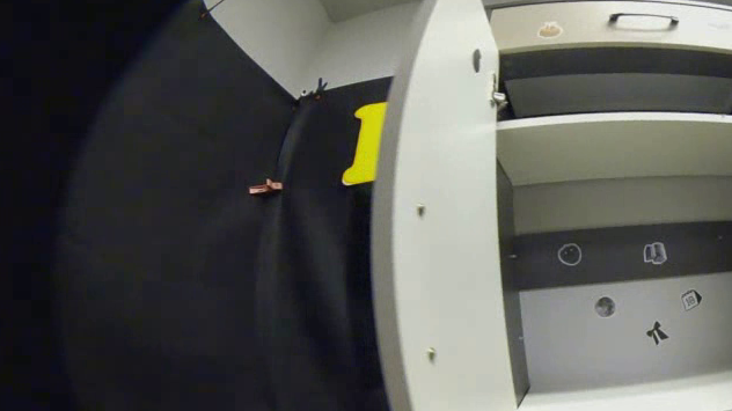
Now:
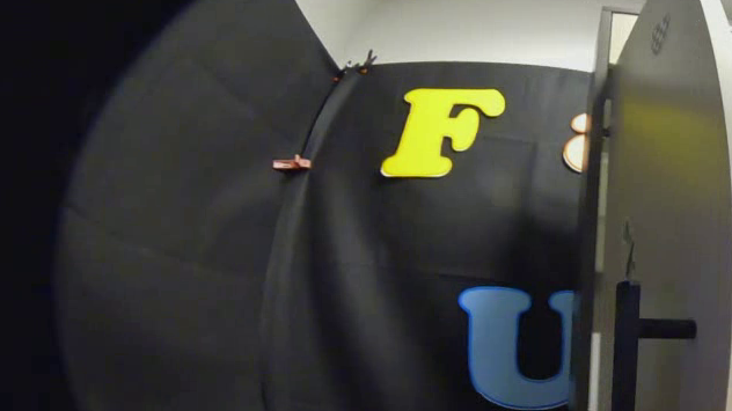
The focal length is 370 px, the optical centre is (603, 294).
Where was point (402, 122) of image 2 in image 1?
[355, 136]
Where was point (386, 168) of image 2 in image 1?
[346, 178]
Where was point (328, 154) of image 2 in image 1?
[295, 175]
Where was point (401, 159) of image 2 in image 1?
[357, 168]
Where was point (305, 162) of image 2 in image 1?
[276, 185]
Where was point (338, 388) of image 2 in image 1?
[331, 379]
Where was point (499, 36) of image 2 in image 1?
hidden
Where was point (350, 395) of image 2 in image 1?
[342, 384]
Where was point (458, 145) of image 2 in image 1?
hidden
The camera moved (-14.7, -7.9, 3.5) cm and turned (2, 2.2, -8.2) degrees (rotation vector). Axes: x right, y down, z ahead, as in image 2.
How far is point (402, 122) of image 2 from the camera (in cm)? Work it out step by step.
Match in image 1: (355, 136)
Lens distortion: too large to triangulate
Depth ≈ 75.6 cm
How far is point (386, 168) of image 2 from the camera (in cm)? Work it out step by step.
Match in image 1: (346, 178)
Lens distortion: too large to triangulate
Depth ≈ 73.8 cm
